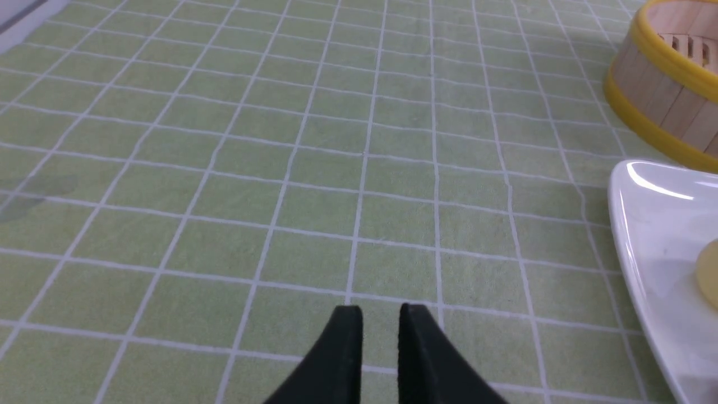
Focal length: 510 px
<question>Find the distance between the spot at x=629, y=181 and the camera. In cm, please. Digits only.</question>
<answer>33.9</answer>
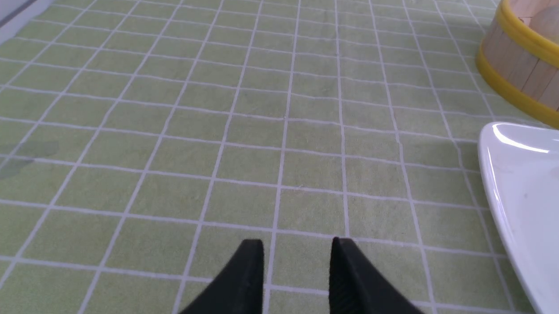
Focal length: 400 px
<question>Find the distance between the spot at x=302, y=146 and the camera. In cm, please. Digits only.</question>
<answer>33.6</answer>
